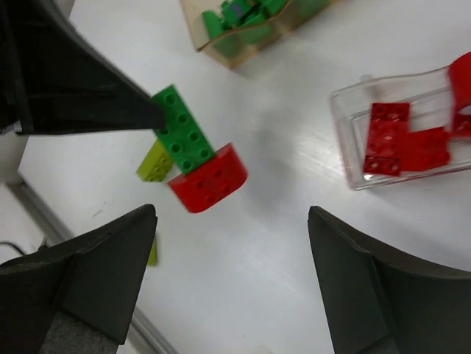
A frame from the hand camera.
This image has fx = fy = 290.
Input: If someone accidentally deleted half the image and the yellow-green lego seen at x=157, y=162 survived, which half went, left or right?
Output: right
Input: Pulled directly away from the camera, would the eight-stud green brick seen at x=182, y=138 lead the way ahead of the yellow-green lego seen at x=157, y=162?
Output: no
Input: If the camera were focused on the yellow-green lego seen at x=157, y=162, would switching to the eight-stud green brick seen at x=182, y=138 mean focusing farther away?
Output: no
